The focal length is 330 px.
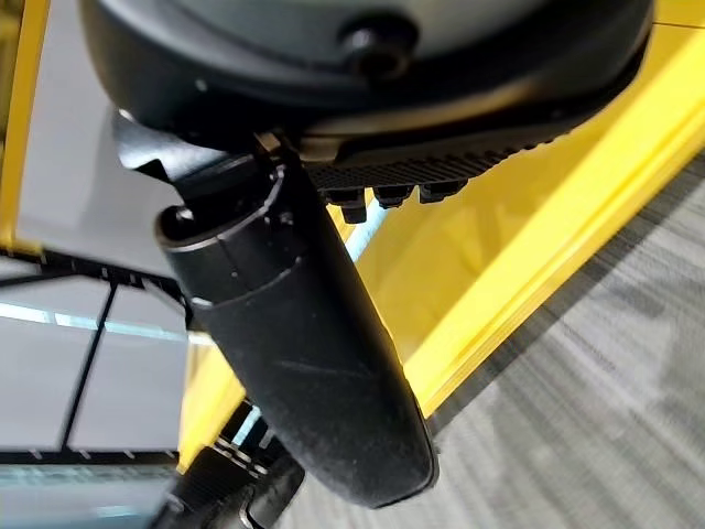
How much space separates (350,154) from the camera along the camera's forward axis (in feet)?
0.231

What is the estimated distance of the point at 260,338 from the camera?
0.073 metres

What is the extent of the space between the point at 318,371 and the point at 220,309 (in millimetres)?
27

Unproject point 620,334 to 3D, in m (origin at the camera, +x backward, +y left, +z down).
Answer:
(-0.538, -0.438, 0.099)

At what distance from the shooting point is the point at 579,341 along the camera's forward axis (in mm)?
586

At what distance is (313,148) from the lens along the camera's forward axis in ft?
0.216

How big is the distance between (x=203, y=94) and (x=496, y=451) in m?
0.783

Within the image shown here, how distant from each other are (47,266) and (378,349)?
0.870 metres

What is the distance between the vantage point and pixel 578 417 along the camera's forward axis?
21.99 inches

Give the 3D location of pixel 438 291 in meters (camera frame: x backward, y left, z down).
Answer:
(-0.636, -0.168, 0.033)

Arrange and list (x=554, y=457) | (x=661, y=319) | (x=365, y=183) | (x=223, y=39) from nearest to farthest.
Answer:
(x=223, y=39) → (x=365, y=183) → (x=661, y=319) → (x=554, y=457)

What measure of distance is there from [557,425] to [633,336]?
19.7 cm

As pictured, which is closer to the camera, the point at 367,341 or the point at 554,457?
the point at 367,341

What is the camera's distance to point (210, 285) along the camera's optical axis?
0.068 meters

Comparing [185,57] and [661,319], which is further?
[661,319]

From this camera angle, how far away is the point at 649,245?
0.537m

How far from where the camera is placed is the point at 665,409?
1.544ft

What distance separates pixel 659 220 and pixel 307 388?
2.263 ft

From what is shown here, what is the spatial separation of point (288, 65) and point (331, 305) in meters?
0.045

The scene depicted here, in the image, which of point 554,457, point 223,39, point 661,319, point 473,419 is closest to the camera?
point 223,39

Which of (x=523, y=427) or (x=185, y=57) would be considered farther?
(x=523, y=427)

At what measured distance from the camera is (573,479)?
54.3 cm

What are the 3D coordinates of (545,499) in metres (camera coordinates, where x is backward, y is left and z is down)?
(-0.569, -0.335, 0.390)
